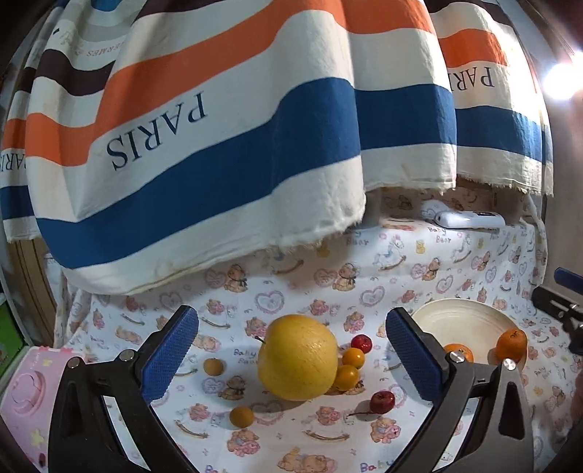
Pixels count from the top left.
How far away does the spot at pixel x=371, y=198 sit from the point where this was shot?
Approximately 0.271 m
How far away from the viewer does the spot at pixel x=240, y=229 sit?
Approximately 0.202 m
Find the depth of the spot at pixel x=462, y=325.
Approximately 0.246 m
